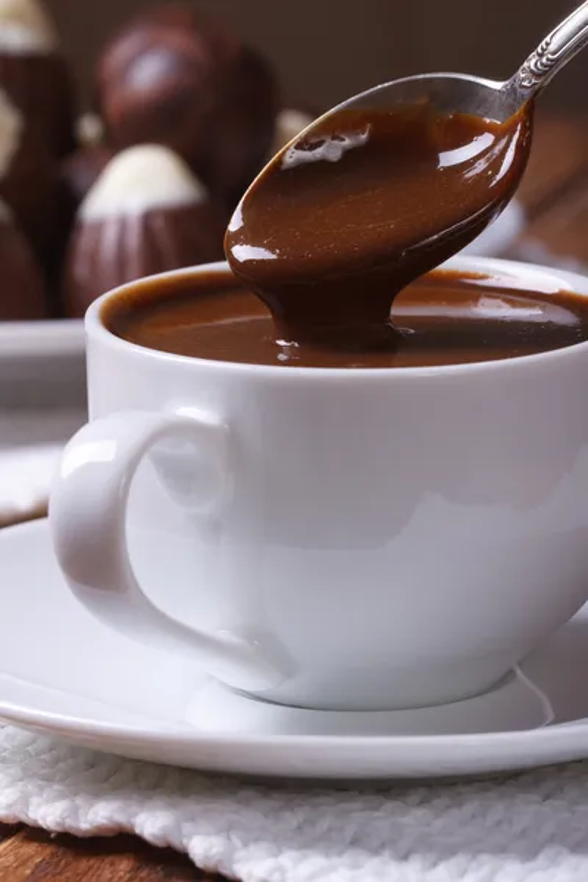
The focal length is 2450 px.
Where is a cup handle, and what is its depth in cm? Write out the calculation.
Pixel: (108, 550)
Opposite edges: (90, 424), (231, 685)
Size in pixels = √((231 − 90)² + (685 − 424)²) = 297 px
Actual size ≈ 4.1 cm
Depth = focal length × actual size / size in pixels = 2450 × 4.1 / 297 = 33.8 cm
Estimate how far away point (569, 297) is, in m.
0.390
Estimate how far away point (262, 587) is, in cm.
34.8
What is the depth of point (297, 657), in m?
0.353
